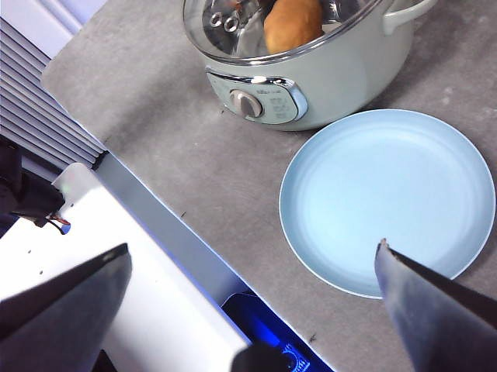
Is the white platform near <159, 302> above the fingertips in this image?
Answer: no
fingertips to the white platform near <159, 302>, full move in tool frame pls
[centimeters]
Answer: left 11.3 centimeters; down 21.0 centimeters; forward 22.4 centimeters
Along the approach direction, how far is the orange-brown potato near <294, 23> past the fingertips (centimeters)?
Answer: 30.5 centimeters
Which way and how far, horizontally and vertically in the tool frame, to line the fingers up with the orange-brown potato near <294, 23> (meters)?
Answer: right 0.044 meters; up 0.098 meters
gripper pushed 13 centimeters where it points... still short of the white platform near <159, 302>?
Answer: yes
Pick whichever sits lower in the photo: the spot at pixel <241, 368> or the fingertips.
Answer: the spot at pixel <241, 368>
